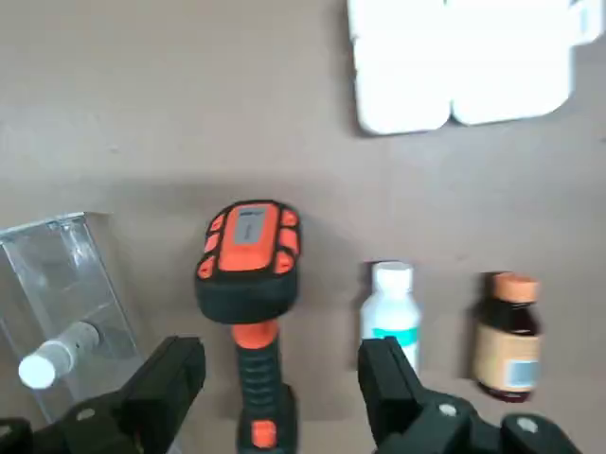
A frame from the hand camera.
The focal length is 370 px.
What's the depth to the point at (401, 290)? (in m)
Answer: It's 0.269 meters away.
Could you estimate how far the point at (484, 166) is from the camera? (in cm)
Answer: I'd say 28.3 centimeters.
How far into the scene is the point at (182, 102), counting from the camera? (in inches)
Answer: It's 10.9 inches away.
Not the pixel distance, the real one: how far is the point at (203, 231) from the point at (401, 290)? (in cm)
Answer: Close to 16.0 centimeters.
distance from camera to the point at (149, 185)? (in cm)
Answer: Roughly 28.7 centimeters from the viewpoint.
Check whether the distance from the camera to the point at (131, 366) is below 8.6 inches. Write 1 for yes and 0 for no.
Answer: 0
